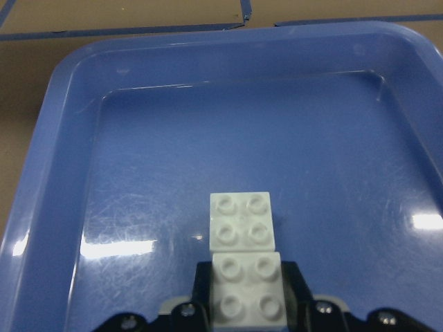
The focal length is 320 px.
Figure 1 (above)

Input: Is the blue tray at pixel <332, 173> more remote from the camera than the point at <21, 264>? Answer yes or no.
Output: Yes
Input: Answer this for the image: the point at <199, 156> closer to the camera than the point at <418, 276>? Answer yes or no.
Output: No
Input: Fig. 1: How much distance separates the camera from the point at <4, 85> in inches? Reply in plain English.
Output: Close to 10 in.
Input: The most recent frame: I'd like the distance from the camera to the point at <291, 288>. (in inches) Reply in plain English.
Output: Maybe 5 in.
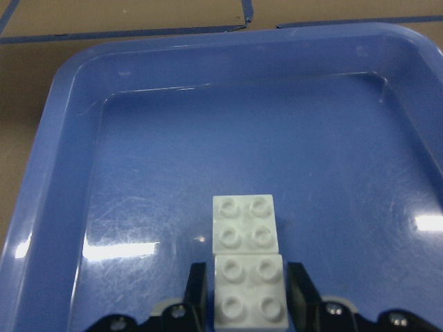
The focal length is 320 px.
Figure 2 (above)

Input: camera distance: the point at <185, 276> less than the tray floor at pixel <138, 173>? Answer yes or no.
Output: Yes
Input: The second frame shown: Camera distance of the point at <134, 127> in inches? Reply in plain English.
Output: Roughly 9 in from the viewpoint.
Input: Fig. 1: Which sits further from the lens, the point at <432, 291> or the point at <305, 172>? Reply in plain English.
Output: I'd go with the point at <305, 172>.
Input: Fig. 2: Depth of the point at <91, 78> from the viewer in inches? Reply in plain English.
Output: Approximately 9 in.
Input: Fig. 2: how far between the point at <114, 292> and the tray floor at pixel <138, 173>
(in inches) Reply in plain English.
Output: It comes to 3 in.
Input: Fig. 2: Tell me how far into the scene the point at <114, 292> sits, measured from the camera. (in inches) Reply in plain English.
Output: It's roughly 6 in from the lens.
